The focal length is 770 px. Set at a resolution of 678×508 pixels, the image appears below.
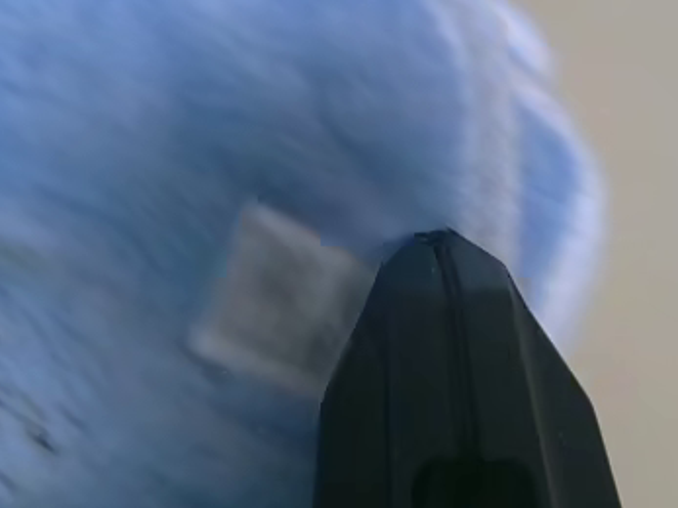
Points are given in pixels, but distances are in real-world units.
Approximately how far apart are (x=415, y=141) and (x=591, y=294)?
0.039 m

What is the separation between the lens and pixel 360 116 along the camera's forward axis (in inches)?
5.18

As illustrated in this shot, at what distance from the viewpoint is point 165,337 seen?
13.2 centimetres

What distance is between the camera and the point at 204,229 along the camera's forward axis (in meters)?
0.135

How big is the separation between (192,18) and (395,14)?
38 millimetres

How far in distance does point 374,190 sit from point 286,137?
0.019m

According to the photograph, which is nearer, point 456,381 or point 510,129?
point 456,381

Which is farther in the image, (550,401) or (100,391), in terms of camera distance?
(100,391)

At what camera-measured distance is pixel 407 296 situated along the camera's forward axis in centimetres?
10.3

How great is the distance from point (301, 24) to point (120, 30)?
3.5cm

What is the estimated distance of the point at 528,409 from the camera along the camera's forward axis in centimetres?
8.5

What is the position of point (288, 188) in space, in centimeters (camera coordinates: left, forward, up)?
(0.9, 13.3, 1.1)

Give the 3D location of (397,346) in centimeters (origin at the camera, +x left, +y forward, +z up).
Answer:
(-0.7, 9.6, -1.1)

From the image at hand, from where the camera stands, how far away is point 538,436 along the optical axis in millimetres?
82

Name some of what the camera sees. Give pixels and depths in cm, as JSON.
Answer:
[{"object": "towel", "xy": [53, 137], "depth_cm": 14.2}]

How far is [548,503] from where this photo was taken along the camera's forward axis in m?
0.076

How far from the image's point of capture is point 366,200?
0.424 ft
